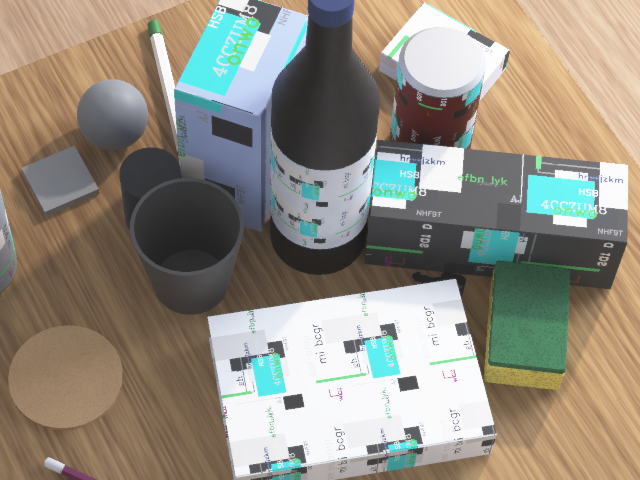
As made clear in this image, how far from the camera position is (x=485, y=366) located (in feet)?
4.244

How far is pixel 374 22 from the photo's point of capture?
4.815 feet

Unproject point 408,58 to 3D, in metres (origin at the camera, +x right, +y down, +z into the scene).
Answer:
(0.067, -0.137, 1.298)

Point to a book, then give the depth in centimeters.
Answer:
(350, 385), 125.4 centimeters

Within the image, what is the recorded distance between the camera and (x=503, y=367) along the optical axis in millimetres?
1274

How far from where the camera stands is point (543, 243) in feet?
4.239

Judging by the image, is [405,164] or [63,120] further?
[63,120]

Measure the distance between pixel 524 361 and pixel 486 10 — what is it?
1.164 ft

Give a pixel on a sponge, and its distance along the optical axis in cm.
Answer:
[527, 325], 128.4 cm

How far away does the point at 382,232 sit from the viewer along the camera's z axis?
130.2 cm

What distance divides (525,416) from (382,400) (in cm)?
11.5

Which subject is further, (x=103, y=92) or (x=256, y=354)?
(x=103, y=92)

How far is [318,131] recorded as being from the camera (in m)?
1.176

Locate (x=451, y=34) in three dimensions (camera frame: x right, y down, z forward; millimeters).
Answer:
(100, -157, 1311)

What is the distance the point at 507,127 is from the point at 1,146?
41.3cm

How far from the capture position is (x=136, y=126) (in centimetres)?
136.1

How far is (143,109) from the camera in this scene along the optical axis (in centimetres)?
136.6

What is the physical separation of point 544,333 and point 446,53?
223 millimetres
